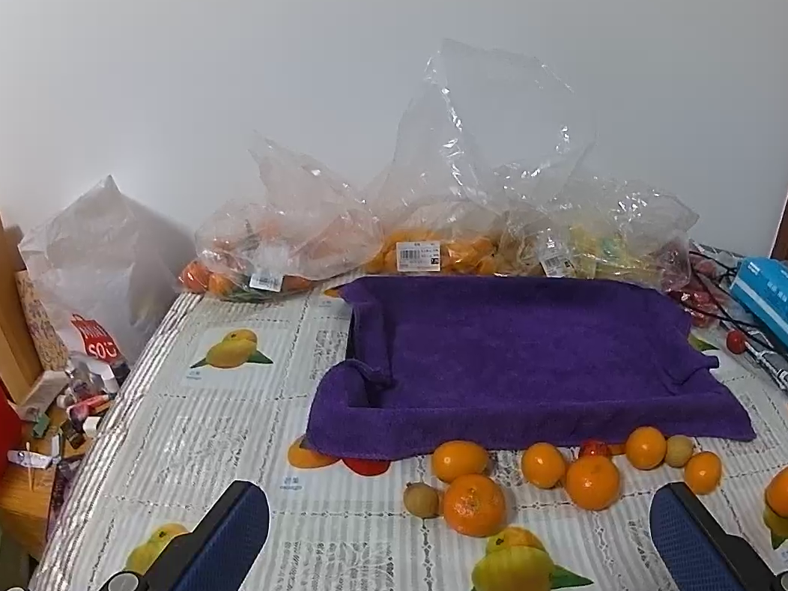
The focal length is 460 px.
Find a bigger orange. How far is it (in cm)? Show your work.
Position in the image: (474, 502)
Edges: (443, 505), (505, 505)
Span in the image = 505 − 443 = 62 px
Physical span ≈ 4.0 cm
Distance from the camera = focal length × physical span / span in the image = 460 × 4.0 / 62 = 29.7 cm
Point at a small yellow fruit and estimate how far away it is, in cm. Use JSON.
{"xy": [678, 455], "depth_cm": 33.5}
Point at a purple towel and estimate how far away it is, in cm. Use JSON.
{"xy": [503, 363], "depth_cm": 43.7}
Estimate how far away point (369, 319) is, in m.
0.436
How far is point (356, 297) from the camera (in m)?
0.451
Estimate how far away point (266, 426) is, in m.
0.359
